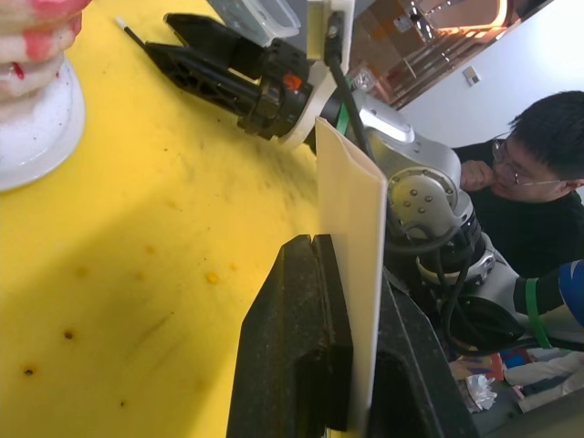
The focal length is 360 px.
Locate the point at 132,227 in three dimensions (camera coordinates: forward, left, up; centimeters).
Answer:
(15.5, 7.0, -0.3)

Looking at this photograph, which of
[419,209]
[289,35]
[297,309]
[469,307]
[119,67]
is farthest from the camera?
[289,35]

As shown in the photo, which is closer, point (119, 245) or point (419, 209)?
point (119, 245)

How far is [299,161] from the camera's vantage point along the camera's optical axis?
33.6 cm

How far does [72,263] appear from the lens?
0.417 ft

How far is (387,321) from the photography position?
0.206 feet

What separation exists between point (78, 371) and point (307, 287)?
0.293 feet

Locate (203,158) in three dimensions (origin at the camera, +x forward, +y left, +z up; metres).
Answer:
(0.222, 0.055, 0.038)

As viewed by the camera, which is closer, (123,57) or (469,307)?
(123,57)

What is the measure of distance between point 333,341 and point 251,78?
9.34 inches

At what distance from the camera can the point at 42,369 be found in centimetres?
10.5

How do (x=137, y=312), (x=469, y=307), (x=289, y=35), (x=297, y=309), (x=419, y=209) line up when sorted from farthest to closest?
(x=289, y=35)
(x=469, y=307)
(x=419, y=209)
(x=137, y=312)
(x=297, y=309)

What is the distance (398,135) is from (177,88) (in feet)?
0.514

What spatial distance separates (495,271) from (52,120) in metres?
0.325

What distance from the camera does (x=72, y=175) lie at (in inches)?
5.76

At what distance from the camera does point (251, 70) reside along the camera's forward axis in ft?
0.843

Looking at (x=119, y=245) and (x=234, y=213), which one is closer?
(x=119, y=245)

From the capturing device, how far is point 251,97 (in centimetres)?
24.1

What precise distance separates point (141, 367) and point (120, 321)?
1.8cm

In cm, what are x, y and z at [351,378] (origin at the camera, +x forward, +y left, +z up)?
(6.1, -1.0, -2.7)

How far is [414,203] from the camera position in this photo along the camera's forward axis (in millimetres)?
260

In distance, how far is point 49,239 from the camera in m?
0.126

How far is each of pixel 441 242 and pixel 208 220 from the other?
172 millimetres
